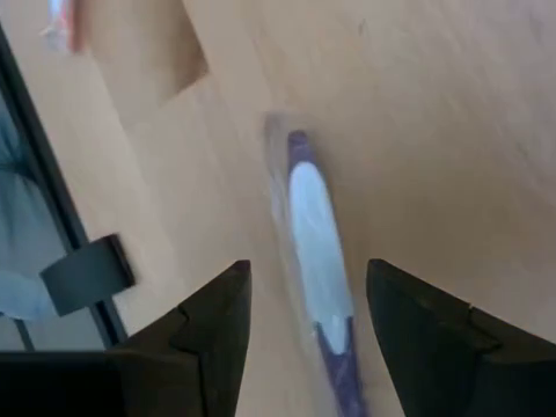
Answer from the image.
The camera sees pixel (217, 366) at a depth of 6.7 centimetres.
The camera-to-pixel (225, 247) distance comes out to 14.8 centimetres.
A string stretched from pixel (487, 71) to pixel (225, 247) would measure 10.4 centimetres.
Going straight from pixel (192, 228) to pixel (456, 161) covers 9.9 centimetres.
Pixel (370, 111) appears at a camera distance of 11.6 centimetres.
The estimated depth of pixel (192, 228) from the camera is 15.3 centimetres.
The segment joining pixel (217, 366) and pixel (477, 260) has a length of 8.4 centimetres.
